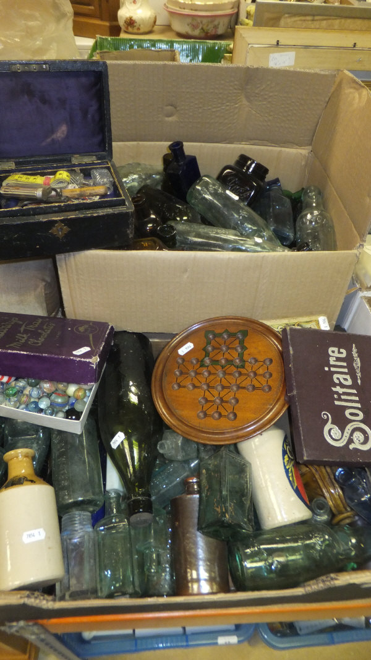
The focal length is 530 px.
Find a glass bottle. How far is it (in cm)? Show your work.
Location: (130, 419)
Opposite edges: (125, 331), (138, 523)
Span in the image = √((138 − 125)² + (523 − 331)²) = 192 px
Physical span ≈ 29.2 cm
Depth = focal length × physical span ÷ span in the image = 530 × 29.2 ÷ 192 = 80.6 cm
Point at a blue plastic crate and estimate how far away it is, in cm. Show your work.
Location: (154, 639)
Opposite edges: (65, 644), (253, 631)
Span in the image = √((253 − 65)² + (644 − 631)²) = 188 px
Physical span ≈ 28.9 cm
Depth = focal length × physical span ÷ span in the image = 530 × 28.9 ÷ 188 = 81.5 cm
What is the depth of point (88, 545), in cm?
73.5
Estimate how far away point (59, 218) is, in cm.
73.8
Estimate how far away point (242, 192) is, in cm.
101.7
